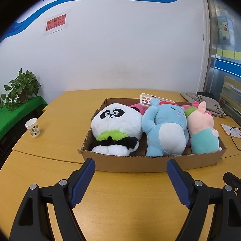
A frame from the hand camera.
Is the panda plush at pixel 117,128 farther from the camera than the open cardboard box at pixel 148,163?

yes

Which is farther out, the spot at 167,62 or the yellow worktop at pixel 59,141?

the spot at 167,62

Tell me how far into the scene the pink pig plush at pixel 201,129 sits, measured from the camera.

27.7 cm

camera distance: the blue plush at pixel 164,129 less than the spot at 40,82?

yes

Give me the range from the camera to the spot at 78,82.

95.3 cm

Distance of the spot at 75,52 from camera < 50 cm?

no

